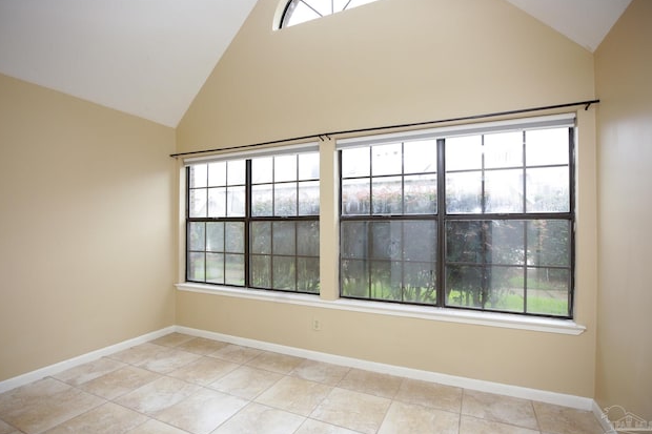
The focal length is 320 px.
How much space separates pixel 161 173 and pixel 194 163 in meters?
0.41

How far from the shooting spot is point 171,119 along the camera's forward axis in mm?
3964

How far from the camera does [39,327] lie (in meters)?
2.84

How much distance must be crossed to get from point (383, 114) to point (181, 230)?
9.51 feet

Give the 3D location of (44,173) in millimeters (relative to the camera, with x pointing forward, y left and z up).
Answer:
(2876, 2551, 391)

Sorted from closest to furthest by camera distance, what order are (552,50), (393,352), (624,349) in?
(624,349)
(552,50)
(393,352)

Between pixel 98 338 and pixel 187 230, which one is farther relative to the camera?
pixel 187 230

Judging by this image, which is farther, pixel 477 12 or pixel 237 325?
pixel 237 325

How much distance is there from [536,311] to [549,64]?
1.89 m

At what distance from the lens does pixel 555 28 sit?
2.33 metres

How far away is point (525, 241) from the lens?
2557mm

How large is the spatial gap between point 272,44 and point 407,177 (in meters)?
1.96

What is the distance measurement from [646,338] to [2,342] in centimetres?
444

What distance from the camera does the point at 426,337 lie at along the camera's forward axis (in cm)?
275

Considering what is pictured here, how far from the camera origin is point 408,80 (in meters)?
2.80

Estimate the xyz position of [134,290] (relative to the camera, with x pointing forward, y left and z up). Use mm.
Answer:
(3619, 2186, -838)

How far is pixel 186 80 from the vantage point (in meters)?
3.66

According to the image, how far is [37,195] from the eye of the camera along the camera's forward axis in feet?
9.27

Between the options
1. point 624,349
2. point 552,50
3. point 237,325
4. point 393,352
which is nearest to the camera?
point 624,349

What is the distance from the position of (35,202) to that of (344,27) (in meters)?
3.20

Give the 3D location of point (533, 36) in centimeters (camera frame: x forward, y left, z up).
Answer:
(241, -156, 136)

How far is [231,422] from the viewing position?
2.19 metres
